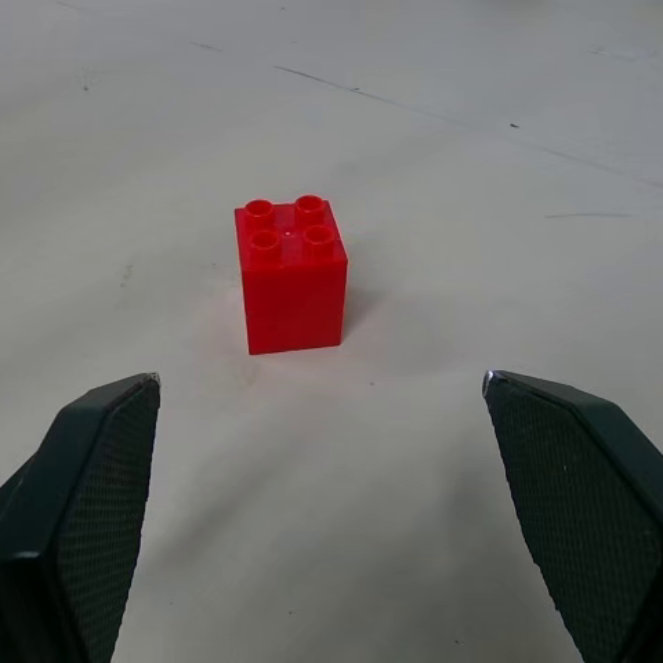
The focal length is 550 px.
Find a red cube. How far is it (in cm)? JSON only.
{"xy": [292, 274], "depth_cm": 15.4}
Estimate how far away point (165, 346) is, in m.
0.180
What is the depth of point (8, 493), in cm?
6.3
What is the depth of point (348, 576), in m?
0.119
